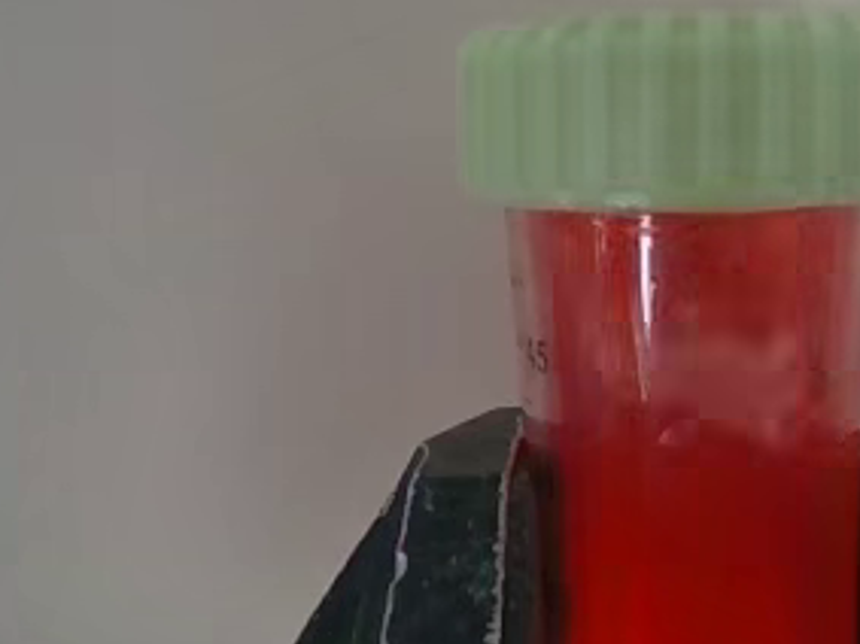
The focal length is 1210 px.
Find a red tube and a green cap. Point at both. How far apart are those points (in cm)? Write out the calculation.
Red tube: pixel (694, 344), depth ≈ 7.8 cm
Green cap: pixel (618, 110), depth ≈ 7.4 cm
Offset across the image ≈ 1.5 cm
Depth offset = 7.8 - 7.4 = 0.4 cm
Total distance = sqrt(offset across the image^2 + depth offset^2) = sqrt(1.5^2 + 0.4^2) = 1.6 cm
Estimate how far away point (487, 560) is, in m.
0.071
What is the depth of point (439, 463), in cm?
8.2
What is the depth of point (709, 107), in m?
0.074
